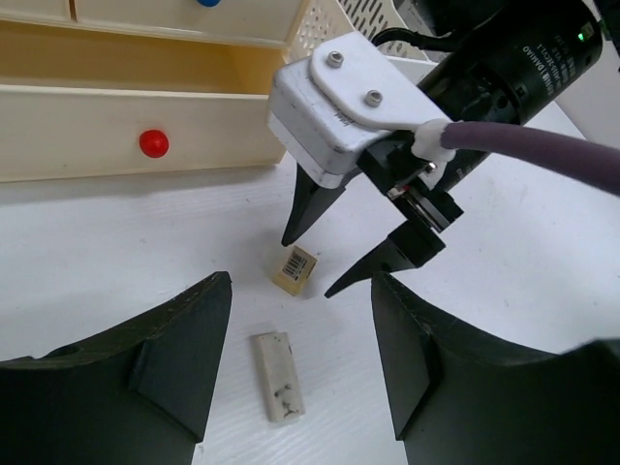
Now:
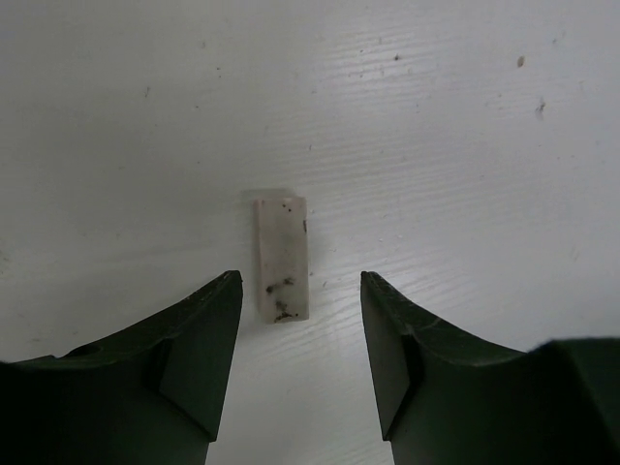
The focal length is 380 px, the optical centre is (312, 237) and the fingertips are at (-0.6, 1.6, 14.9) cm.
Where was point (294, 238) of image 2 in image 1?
[285, 358]
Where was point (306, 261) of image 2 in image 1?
[296, 374]
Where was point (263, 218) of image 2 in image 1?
[264, 347]
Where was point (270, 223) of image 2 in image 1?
[269, 350]
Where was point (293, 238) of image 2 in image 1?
[284, 358]
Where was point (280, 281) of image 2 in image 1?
[282, 387]
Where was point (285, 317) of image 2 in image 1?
[290, 413]
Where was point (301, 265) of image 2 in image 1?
[293, 376]
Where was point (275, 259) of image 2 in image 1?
[276, 372]
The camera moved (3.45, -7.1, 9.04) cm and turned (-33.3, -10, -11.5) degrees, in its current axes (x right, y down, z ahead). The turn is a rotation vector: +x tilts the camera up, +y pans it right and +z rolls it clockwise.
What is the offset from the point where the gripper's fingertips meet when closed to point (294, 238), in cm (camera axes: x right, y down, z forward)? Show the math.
Same point in image 1: (285, 358)
Lens distortion: small
Without the rotation = (285, 358) rotated by (33.3, 10, 11.5) degrees = (352, 131)
Disparity in y = 131 - 238 = -107 px
Pixels from centre = 131 - 237 = -106 px
Depth = (focal length * move down - pixels from centre * move ahead) / disparity = (380 * (-7.1) - (-106) * 9.04) / (-107) = (-2698 - (-958.24)) / (-107) = -1739.76 / (-107) = 16.3 cm
Right of the camera = (x - centre x) * depth / focal length = (294 - 312) * 16.3 / 380 = -0.8 cm
Down from the camera = (y - centre y) * depth / focal length = (238 - 237) * 16.3 / 380 = 0.0 cm
Offset = (right, down, depth) - fingertips = (-0.8, 0.0, 16.3) - (-0.6, 1.6, 14.9) = (-0.2, -1.6, 1.4) cm
Would the fingertips close on that exact spot? no
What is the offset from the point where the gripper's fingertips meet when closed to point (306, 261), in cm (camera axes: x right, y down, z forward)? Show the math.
Same point in image 1: (296, 374)
Lens distortion: small
Without the rotation = (296, 374) rotated by (33.3, 10, 11.5) degrees = (360, 148)
Disparity in y = 148 - 261 = -113 px
Pixels from centre = 148 - 237 = -89 px
Depth = (focal length * move down - pixels from centre * move ahead) / disparity = (380 * (-7.1) - (-89) * 9.04) / (-113) = (-2698 - (-804.56)) / (-113) = -1893.44 / (-113) = 16.8 cm
Right of the camera = (x - centre x) * depth / focal length = (306 - 312) * 16.8 / 380 = -0.3 cm
Down from the camera = (y - centre y) * depth / focal length = (261 - 237) * 16.8 / 380 = 1.1 cm
Offset = (right, down, depth) - fingertips = (-0.3, 1.1, 16.8) - (-0.6, 1.6, 14.9) = (0.3, -0.5, 1.9) cm
Would the fingertips close on that exact spot? no
